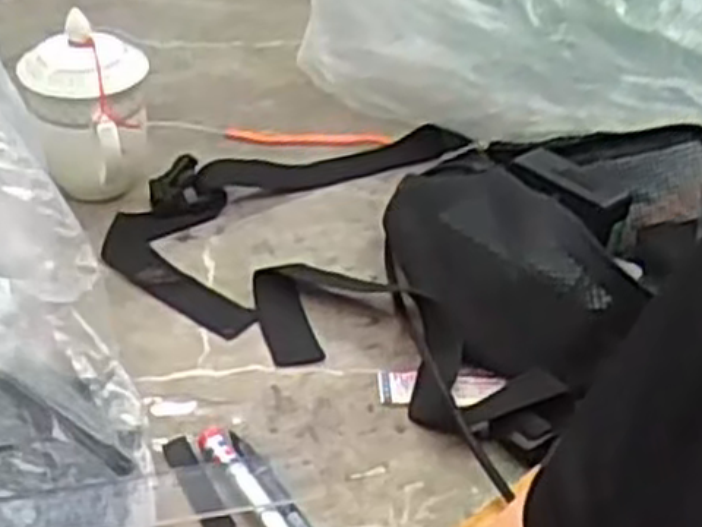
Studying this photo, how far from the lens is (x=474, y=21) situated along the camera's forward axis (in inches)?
29.91

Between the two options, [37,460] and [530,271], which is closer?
[37,460]

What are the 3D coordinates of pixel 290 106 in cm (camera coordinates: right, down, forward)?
(-5.3, -13.4, 93.2)

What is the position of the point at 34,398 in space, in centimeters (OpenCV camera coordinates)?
(-17.0, 7.3, 55.9)

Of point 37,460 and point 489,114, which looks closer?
point 37,460

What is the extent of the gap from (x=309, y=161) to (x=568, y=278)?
0.274m

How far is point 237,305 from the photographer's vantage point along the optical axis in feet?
2.262

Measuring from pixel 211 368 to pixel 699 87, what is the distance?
353 mm

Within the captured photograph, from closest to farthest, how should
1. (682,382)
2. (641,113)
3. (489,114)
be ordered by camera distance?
(682,382) < (641,113) < (489,114)

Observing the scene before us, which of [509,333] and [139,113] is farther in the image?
[139,113]

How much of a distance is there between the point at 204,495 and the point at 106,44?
344 mm

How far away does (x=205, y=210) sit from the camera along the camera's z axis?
2.519 feet

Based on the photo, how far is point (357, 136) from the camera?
34.66 inches

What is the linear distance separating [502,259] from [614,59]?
0.158 metres

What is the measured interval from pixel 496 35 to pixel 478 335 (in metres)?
0.221

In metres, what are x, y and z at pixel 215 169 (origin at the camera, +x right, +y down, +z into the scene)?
(-0.100, -0.068, 0.783)

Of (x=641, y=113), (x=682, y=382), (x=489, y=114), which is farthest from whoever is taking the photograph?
(x=489, y=114)

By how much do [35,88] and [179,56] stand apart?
28.5 cm

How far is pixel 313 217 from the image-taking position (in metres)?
0.783

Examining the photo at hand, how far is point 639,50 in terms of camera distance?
0.700 meters

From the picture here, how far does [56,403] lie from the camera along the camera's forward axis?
560 mm

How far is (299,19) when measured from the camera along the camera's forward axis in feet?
3.560

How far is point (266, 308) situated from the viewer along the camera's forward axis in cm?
67.3
